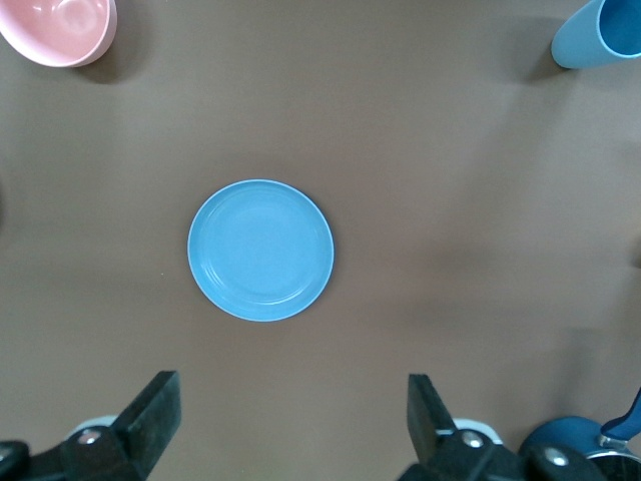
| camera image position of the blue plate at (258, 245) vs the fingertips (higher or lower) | higher |
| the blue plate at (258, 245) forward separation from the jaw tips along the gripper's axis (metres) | 0.39 |
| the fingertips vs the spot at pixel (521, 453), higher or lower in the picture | higher |
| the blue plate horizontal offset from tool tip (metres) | left 0.08 |
